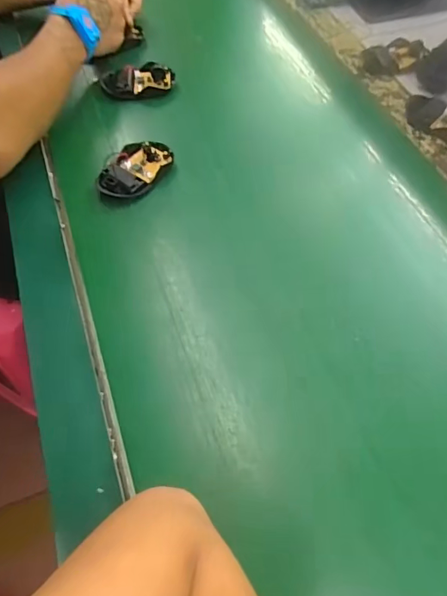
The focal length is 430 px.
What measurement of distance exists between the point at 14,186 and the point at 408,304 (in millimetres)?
493

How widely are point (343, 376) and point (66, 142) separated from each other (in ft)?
1.553

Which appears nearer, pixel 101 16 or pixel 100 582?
pixel 100 582

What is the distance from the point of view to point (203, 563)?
0.728ft

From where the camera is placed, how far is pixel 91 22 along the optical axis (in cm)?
57.7

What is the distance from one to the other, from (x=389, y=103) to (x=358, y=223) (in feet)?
0.499

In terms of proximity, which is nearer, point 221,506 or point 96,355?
point 96,355

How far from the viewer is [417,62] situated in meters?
0.595

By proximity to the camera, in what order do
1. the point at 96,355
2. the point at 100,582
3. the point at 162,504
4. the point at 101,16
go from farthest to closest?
the point at 101,16, the point at 96,355, the point at 162,504, the point at 100,582

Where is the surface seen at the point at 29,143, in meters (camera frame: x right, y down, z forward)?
(-0.214, -0.169, 0.504)

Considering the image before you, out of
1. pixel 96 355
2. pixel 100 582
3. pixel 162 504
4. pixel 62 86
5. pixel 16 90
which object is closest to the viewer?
pixel 100 582

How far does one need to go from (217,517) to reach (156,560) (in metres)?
0.378

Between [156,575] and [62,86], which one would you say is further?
[62,86]

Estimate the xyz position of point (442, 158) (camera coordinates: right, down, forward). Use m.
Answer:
(0.252, -0.159, 0.499)

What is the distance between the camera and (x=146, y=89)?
1.985 ft

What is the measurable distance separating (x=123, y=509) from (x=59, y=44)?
544 millimetres

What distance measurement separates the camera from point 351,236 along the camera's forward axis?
0.589 meters

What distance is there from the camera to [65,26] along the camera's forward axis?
574 millimetres

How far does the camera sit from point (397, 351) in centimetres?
55.2

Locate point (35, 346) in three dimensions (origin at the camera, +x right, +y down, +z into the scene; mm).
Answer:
(-164, 44, 386)

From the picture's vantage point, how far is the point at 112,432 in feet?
1.131

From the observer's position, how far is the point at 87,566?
0.202 meters

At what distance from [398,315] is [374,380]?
92 millimetres
